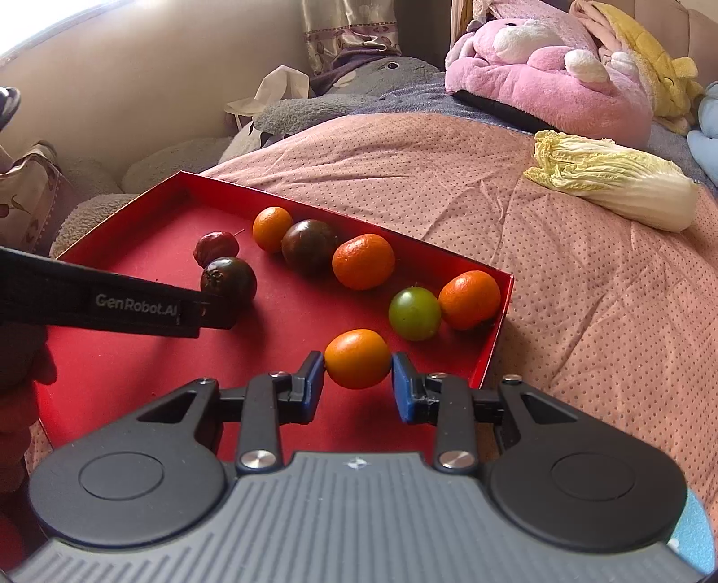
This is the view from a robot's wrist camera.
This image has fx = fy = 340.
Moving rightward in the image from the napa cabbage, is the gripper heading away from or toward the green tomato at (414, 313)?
Away from
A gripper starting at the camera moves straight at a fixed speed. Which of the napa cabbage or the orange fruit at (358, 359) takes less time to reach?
The orange fruit
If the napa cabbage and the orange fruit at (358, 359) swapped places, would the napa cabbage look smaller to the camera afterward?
No
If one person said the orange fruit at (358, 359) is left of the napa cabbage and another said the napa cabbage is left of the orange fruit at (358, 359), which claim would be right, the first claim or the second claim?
The first claim
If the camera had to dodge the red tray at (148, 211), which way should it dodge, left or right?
Right
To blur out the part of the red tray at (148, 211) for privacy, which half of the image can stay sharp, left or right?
Right
